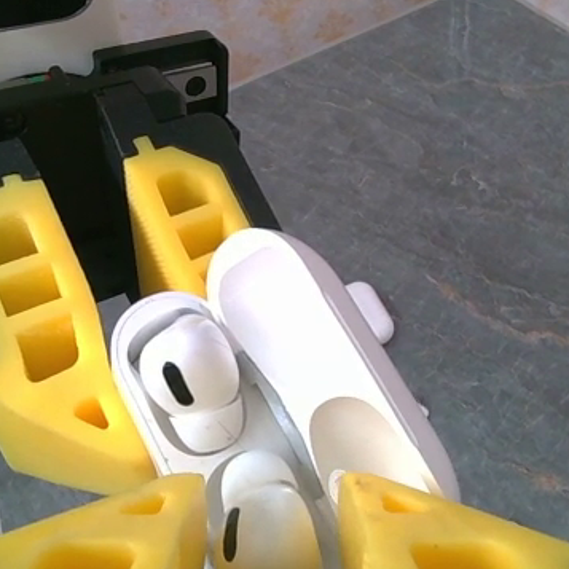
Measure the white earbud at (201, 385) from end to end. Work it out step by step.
Real size ≈ 2.1 cm
Endpoints: (162, 332), (238, 435)
Size in pixels = √((238 - 162)² + (435 - 332)²) = 128 px
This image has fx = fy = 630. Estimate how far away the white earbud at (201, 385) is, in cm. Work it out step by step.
Distance = focal length · real size / size in pixels = 630 · 2.1 / 128 = 10.3 cm
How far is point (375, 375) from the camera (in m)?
0.095
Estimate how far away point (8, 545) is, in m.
0.069
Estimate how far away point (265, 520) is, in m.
0.096
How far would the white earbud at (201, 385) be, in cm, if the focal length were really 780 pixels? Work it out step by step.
Distance = focal length · real size / size in pixels = 780 · 2.1 / 128 = 12.8 cm
